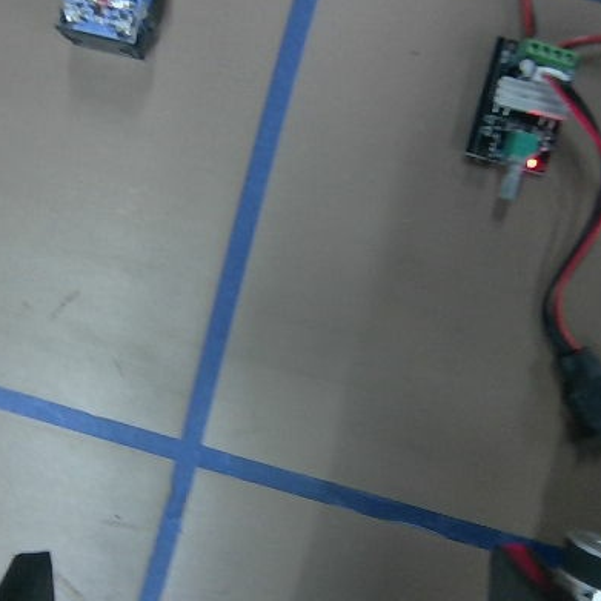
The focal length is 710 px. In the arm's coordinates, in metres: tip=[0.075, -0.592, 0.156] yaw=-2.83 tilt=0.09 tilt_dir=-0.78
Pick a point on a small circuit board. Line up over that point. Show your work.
Small circuit board: pixel (521, 112)
Going straight down, the gripper lands at: (256, 426)
Offset right in the picture ≈ 0.113 m
Offset up in the picture ≈ 0.134 m
Picture right, in the arm's axes = (cos(yaw), sin(yaw)) = (cos(-2.83), sin(-2.83)) = (-0.952, -0.307)
Picture up, in the arm's axes = (-sin(yaw), cos(yaw)) = (0.307, -0.952)
Move = offset right * picture right + offset up * picture up = 0.113 * (-0.952, -0.307) + 0.134 * (0.307, -0.952) = (-0.066, -0.162) m
Goal = tip + move = (0.075, -0.592) + (-0.066, -0.162) = (0.009, -0.754) m
Distance to move = sqrt((-0.066)^2 + (-0.162)^2) = 0.175 m
Lined up to begin with (within 0.02 m)? 0.175 >= 0.02, so no
